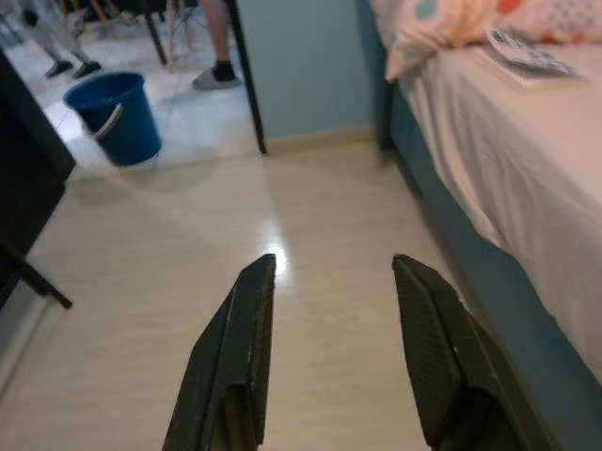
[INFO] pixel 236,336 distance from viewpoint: 2.9 inches
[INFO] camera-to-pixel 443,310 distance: 3.1 inches
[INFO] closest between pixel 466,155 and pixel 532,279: pixel 532,279
